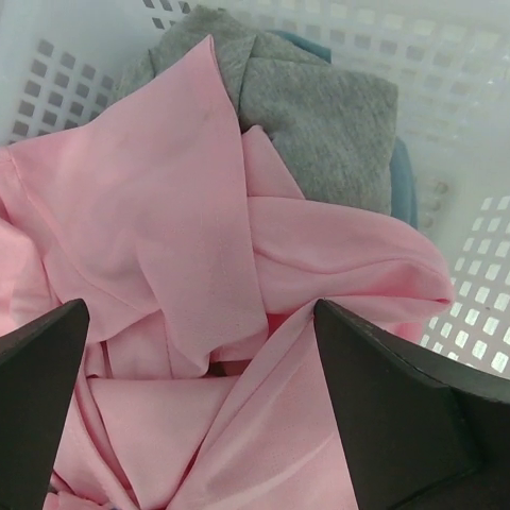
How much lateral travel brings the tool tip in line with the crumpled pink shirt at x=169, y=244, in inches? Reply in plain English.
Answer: The off-center distance of the crumpled pink shirt at x=169, y=244 from the gripper centerline is 0.5 in to the left.
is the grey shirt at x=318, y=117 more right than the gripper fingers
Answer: yes
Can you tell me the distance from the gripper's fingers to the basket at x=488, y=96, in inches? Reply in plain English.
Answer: The basket at x=488, y=96 lies roughly 5.4 in from the fingertips.
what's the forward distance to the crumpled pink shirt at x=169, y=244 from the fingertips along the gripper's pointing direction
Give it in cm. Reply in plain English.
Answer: Ignoring sideways offset, the crumpled pink shirt at x=169, y=244 is ahead of the fingertips along the approach axis by 3.4 cm.
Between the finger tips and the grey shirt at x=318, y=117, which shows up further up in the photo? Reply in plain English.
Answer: In the photo, the grey shirt at x=318, y=117 appears further up.
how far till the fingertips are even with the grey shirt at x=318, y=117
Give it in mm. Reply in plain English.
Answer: In the pointing direction, the distance still to close between the jaws and the grey shirt at x=318, y=117 is 72 mm.
